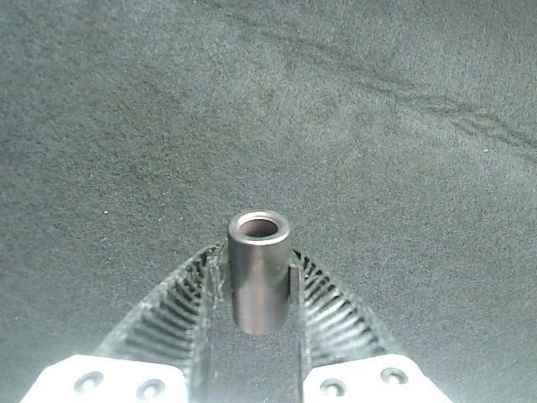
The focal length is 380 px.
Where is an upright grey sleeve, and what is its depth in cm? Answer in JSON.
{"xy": [258, 278], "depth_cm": 11.3}
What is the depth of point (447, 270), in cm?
21.0
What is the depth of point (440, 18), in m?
0.22
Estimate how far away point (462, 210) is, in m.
0.21
